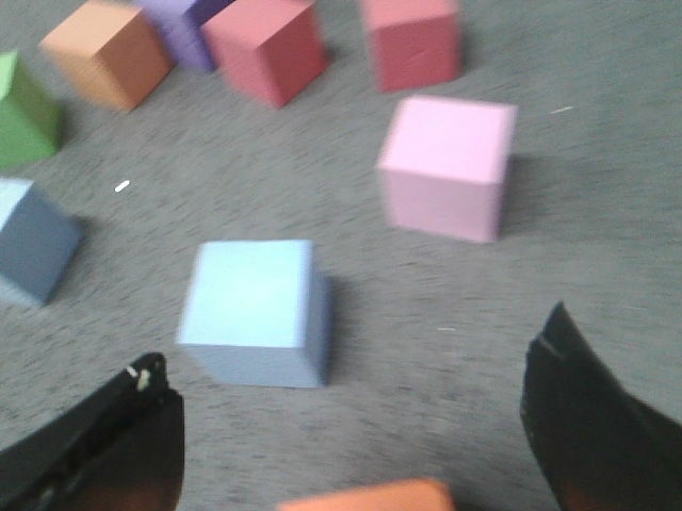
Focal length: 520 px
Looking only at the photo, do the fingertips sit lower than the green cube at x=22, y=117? Yes.
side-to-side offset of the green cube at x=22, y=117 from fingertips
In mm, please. Just about 244 mm to the left.
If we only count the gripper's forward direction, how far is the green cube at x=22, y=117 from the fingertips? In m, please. About 0.309 m.
